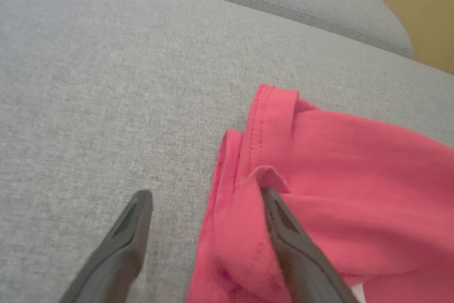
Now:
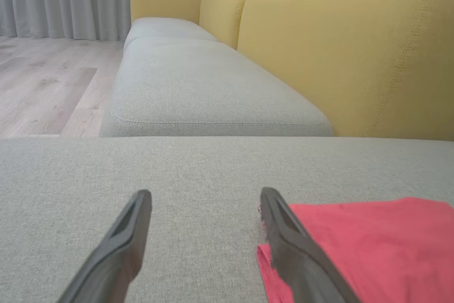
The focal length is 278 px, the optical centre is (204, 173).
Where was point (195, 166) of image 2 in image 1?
[270, 43]
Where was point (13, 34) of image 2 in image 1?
out of view
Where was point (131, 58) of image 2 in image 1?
out of view
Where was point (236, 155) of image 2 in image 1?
[324, 46]
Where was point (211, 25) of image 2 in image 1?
out of view
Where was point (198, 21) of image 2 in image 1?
out of view
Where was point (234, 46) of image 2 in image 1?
out of view
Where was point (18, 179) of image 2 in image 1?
out of view
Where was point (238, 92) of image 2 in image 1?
out of view
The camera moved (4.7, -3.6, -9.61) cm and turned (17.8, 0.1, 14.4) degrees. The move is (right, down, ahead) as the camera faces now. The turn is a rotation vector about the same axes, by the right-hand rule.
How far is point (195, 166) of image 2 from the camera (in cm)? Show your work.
Match in image 1: (270, 43)
Lens distortion: small
Corrected for the turn = (270, 43) rotated by (-17.8, -0.1, -14.4) degrees = (242, 126)
Shift in x = 242 - 195 = 47 px
Pixels from centre = 242 - 204 = 38 px
Depth = (focal length * move right - pixels from centre * move ahead) / shift = (278 * 4.7 - 38 * (-9.61)) / 47 = (1306.6 - (-365.18)) / 47 = 1671.78 / 47 = 35.6 cm
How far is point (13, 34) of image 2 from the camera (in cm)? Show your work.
Match in image 1: out of view, so can't triangulate
Estimated depth ~ 313.3 cm
